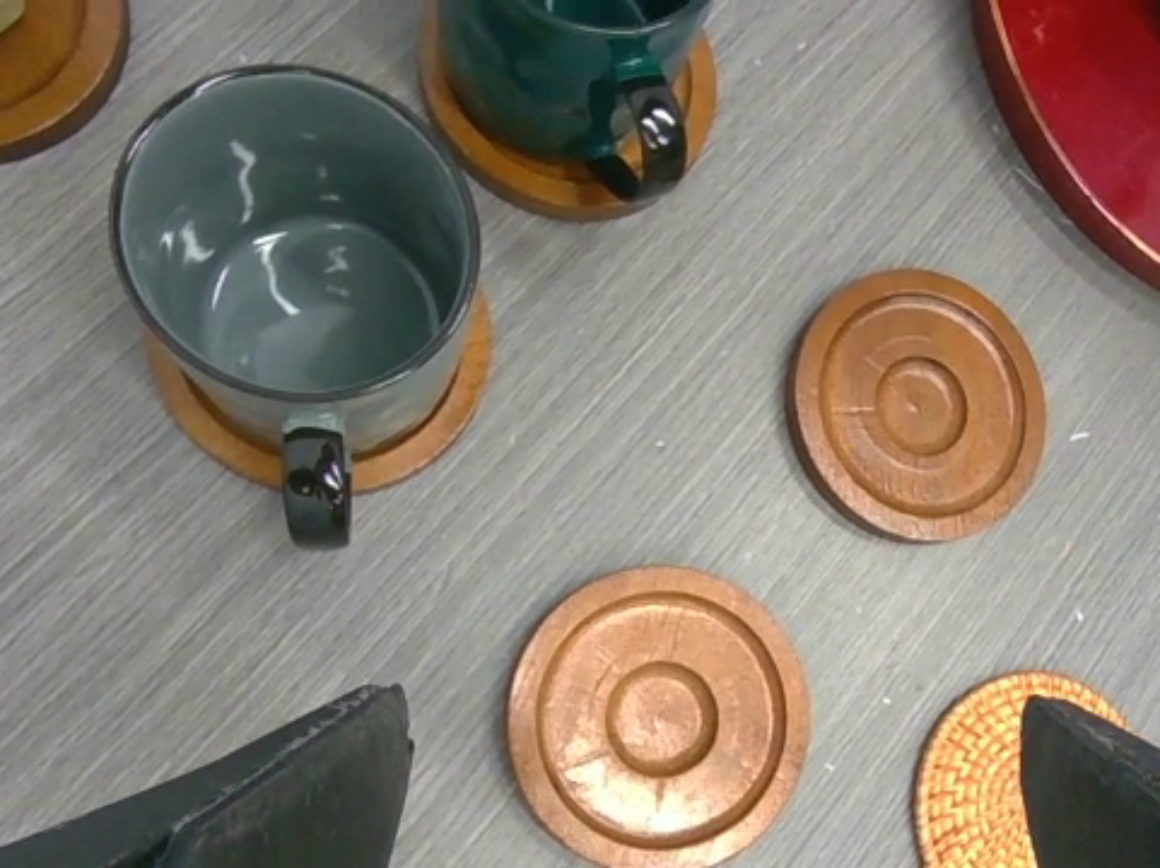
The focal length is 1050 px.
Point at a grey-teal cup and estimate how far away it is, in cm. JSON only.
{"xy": [297, 254], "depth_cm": 34.0}
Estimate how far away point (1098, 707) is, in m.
0.427
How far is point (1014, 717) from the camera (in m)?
0.415
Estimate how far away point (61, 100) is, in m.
0.330
